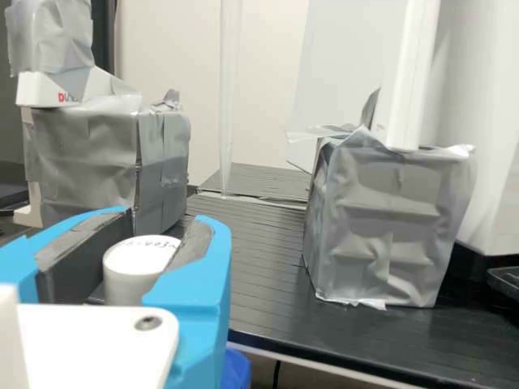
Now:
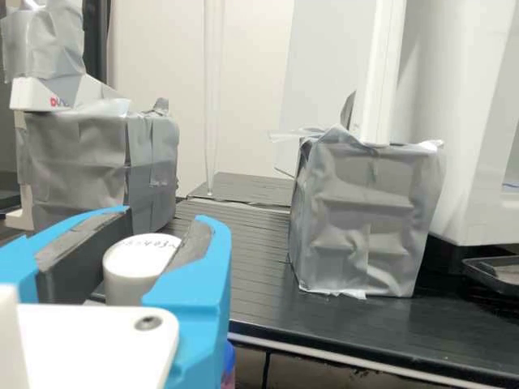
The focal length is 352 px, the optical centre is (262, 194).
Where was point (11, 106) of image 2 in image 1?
[18, 102]
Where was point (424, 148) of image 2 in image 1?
[454, 154]
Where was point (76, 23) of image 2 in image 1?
[84, 11]
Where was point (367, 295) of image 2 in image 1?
[387, 305]
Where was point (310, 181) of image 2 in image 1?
[331, 186]
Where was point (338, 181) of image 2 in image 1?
[361, 188]
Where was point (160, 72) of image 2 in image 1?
[169, 56]
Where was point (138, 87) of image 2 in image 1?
[146, 71]
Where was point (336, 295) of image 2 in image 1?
[355, 305]
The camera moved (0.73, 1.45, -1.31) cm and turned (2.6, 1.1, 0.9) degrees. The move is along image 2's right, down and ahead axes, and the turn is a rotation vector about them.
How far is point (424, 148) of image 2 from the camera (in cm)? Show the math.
Same point in image 1: (454, 154)
Lens distortion: small
Without the rotation = (454, 154) rotated by (-2.6, -1.1, -0.9) degrees = (444, 168)
Parallax in x = 444 - 424 = 20 px
Pixels from centre = 444 - 262 = 182 px
Depth = (focal length × move right - pixels from centre × move ahead) / parallax = (352 × 0.73 - 182 × (-1.31)) / 20 = (256.96 - (-238.42)) / 20 = 495.38 / 20 = 24.8 cm
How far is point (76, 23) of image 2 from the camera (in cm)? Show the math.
Same point in image 1: (84, 11)
Lens distortion: small
Without the rotation = (84, 11) rotated by (-2.6, -1.1, -0.9) degrees = (77, 32)
Parallax in y = 32 - 23 = 9 px, too small to triangulate
Depth by eye ≈ 30.9 cm
